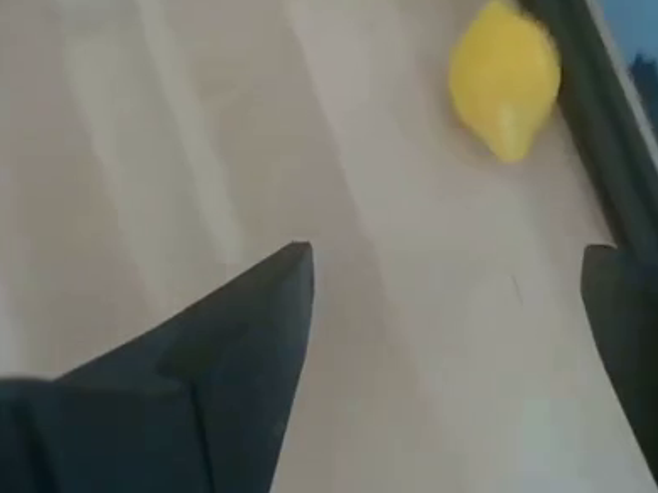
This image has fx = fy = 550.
the black frame rail near x=591, y=105 distance (gripper tips) (metres)	0.16
